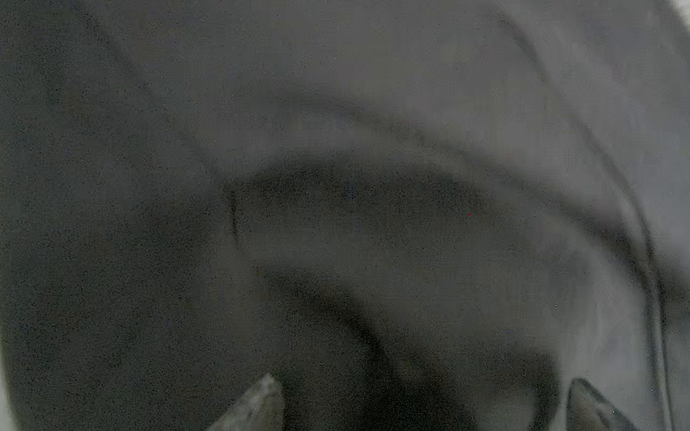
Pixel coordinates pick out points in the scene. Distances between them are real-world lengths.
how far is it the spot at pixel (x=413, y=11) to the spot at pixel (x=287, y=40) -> 4.9cm
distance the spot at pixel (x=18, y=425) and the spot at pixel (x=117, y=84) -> 9.9cm
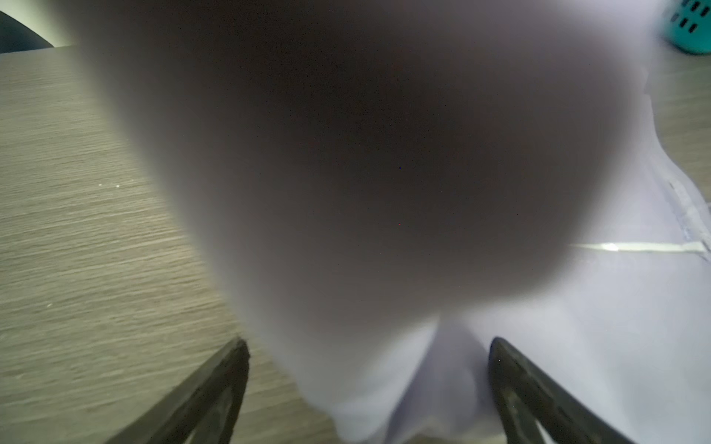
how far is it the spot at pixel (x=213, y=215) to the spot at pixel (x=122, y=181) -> 8.7cm
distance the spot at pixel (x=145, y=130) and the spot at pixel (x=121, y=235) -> 10.2cm
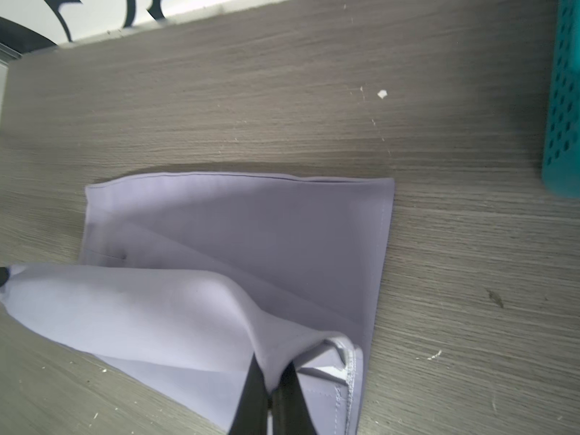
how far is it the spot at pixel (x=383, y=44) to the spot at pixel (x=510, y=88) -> 11.0cm
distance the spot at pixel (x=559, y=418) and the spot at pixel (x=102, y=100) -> 61.4cm
